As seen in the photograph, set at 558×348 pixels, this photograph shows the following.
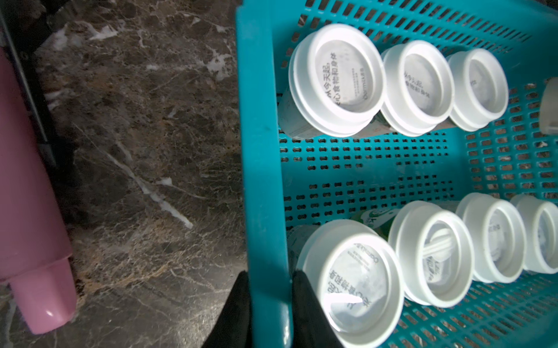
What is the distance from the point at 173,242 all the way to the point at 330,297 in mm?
125

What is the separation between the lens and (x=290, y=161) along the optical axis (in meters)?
0.194

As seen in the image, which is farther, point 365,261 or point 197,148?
point 197,148

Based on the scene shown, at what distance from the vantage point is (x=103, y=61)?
0.515 ft

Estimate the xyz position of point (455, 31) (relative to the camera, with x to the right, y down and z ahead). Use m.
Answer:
(0.167, -0.119, 0.180)

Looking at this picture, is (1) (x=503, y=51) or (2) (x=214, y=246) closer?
(2) (x=214, y=246)

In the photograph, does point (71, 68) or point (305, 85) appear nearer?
point (305, 85)

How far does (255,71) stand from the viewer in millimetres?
88

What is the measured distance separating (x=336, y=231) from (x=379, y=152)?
0.493ft

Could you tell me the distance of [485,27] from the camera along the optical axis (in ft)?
0.594

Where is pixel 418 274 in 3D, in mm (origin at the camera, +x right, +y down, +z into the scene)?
(94, 64, 126)

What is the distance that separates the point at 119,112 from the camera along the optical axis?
15.7 cm

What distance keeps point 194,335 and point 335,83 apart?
0.211 m

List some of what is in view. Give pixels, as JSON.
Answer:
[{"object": "pink bottle", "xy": [30, 187]}]

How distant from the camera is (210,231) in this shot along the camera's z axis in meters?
0.170

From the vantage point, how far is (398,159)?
0.236 meters

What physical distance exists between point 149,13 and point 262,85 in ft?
0.532

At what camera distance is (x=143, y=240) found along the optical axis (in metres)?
0.154
